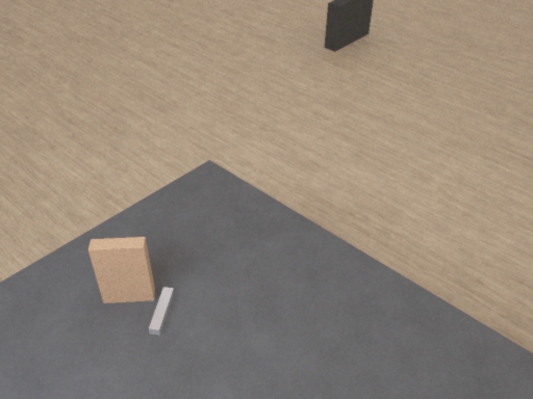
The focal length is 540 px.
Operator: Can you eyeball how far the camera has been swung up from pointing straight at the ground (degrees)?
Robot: 49
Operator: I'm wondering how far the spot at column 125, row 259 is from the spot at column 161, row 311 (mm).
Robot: 102
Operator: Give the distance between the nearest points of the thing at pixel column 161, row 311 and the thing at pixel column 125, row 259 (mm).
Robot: 11
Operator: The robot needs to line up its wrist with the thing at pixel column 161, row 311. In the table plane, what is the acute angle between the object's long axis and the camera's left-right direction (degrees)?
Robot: 82
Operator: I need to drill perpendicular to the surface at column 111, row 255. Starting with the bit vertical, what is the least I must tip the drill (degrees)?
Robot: 90
